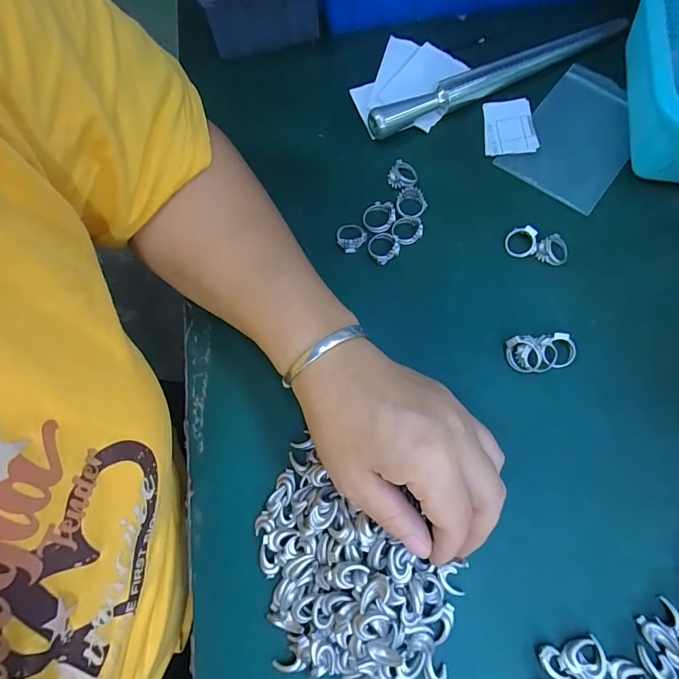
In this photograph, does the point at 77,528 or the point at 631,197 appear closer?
the point at 77,528

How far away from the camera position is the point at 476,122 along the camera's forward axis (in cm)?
32.6

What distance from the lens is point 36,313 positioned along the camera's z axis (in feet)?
0.51

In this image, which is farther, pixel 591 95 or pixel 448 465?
pixel 591 95

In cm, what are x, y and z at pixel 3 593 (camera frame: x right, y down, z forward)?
(-11.9, 9.0, 14.5)

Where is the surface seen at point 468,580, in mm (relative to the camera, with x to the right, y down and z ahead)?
(73, 135, 230)

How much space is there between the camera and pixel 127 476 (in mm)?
191

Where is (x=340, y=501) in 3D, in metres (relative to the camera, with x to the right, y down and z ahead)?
(0.000, 0.093, 0.236)

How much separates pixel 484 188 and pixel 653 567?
10.29 inches

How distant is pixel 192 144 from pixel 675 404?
0.33 metres

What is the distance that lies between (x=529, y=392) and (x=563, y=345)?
37 millimetres

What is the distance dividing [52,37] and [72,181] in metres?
0.05

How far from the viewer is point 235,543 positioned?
0.24 metres

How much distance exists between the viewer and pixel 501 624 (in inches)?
8.75

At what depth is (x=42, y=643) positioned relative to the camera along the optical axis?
0.15 meters

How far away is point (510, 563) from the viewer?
232mm

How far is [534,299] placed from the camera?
0.28 meters

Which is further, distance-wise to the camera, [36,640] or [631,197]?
[631,197]

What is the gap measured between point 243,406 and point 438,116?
26.9cm

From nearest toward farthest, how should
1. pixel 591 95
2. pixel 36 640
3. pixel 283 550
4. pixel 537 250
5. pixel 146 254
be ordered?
pixel 36 640 < pixel 283 550 < pixel 146 254 < pixel 537 250 < pixel 591 95

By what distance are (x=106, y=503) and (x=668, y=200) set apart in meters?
0.40

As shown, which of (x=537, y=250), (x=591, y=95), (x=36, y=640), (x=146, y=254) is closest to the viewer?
(x=36, y=640)

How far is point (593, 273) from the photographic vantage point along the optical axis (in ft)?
0.93
